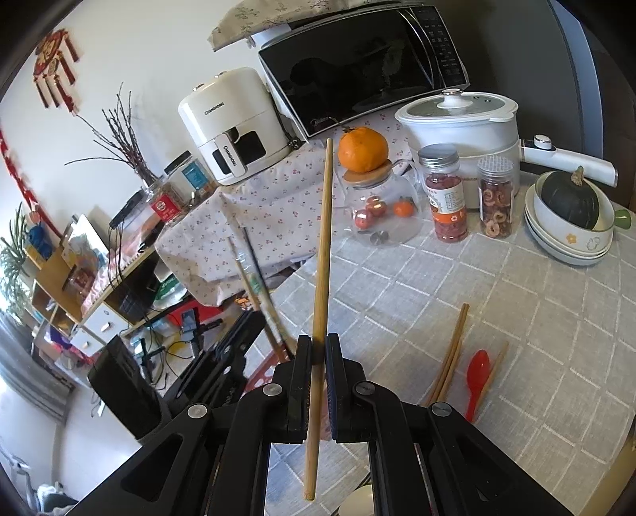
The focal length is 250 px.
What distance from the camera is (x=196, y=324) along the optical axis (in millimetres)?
805

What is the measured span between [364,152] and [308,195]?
31.8 centimetres

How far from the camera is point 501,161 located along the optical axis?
243mm

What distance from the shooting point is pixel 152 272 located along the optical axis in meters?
0.86

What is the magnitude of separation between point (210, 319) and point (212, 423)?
38.45 inches

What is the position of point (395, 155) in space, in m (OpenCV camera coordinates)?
(0.195, -0.318, 0.554)

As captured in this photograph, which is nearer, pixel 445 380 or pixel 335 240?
pixel 445 380

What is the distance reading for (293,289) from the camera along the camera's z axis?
0.44 meters

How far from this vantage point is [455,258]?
328mm

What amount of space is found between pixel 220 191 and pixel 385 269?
1.591ft

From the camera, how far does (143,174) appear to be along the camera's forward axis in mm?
661

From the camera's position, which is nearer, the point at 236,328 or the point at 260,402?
the point at 260,402

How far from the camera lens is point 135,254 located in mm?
682

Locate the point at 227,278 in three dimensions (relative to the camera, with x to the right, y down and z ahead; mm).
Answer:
(-295, -3, 750)

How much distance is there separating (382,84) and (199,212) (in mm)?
576

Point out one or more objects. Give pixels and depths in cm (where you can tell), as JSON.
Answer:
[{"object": "single wooden chopstick", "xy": [322, 254]}, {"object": "white electric pot", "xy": [461, 118], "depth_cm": 24.3}, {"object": "glass teapot", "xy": [381, 214]}, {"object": "red-filled jar", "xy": [445, 198], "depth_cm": 29.4}]

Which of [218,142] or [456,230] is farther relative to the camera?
[218,142]

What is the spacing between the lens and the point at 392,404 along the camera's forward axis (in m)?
0.07
